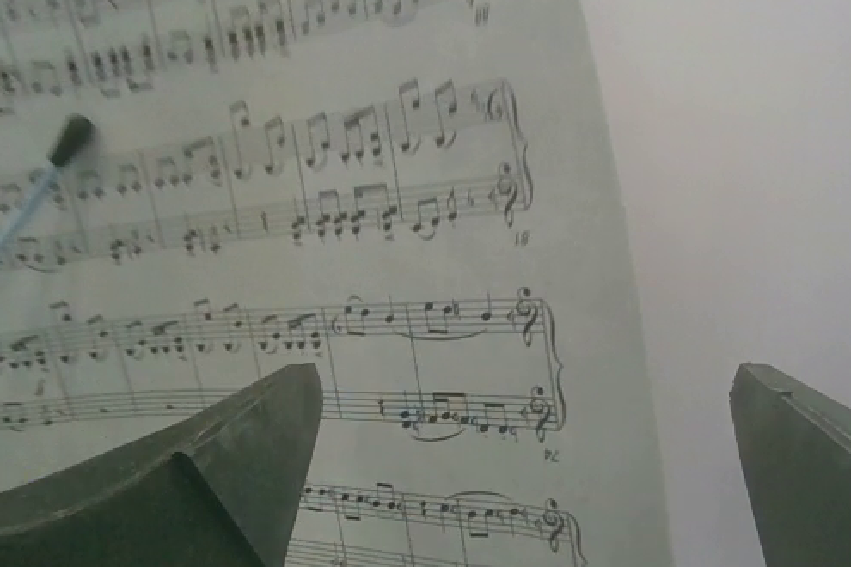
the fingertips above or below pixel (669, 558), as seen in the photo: above
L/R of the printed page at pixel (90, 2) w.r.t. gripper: left
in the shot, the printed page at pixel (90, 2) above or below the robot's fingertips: above
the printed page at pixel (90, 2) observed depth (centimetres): 18
